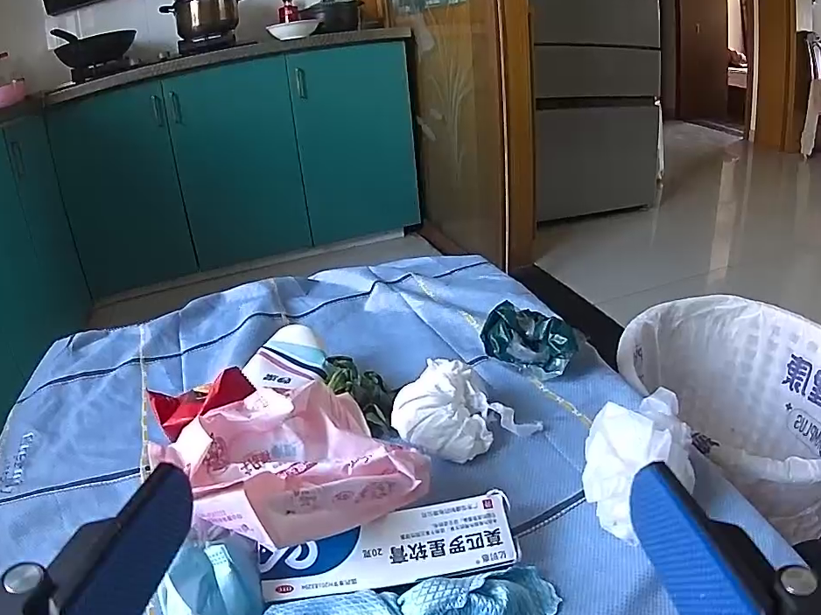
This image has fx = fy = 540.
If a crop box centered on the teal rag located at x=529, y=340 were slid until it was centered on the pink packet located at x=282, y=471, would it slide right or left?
Left.
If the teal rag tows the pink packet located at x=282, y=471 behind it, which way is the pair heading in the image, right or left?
Right.
